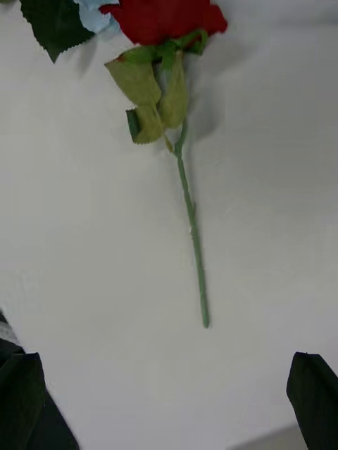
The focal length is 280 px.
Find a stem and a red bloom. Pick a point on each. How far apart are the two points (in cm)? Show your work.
Stem: at (190, 208), depth ≈ 25.4 cm
Red bloom: at (144, 22), depth ≈ 19.7 cm
Gap across the image ≈ 13.7 cm
Depth gap = 25.4 - 19.7 = 5.7 cm
Distance = sqrt(gap across the image^2 + depth gap^2) = sqrt(13.7^2 + 5.7^2) = 14.8 cm
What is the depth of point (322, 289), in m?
0.222
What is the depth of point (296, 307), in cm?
23.1
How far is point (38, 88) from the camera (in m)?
0.312
